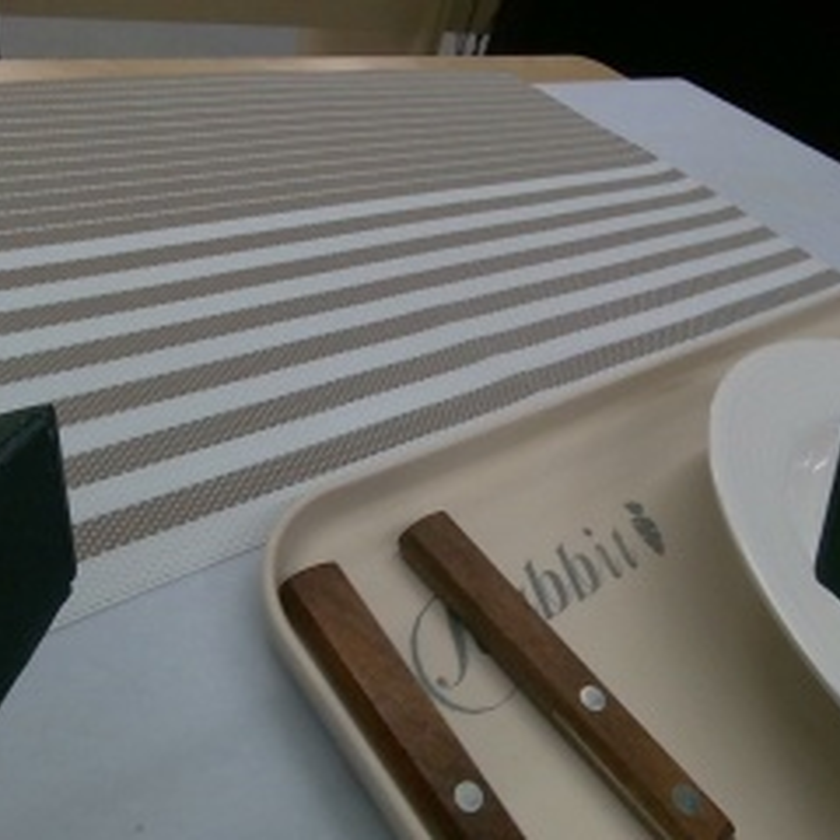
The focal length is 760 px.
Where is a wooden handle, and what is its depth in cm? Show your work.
Pixel: (453, 568)
Edges: (540, 710), (586, 667)
Size in pixels = sqrt((586 - 540)**2 + (710 - 667)**2) = 63 px
Real size ~ 1.5 cm
Depth = focal length * real size / size in pixels = 760 * 1.5 / 63 = 18.1 cm
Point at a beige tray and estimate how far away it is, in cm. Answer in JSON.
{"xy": [579, 488], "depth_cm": 24.2}
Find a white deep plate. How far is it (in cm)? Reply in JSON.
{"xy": [792, 386], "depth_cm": 25.8}
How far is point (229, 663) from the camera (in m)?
0.176
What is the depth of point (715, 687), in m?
0.199
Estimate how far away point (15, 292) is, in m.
0.254
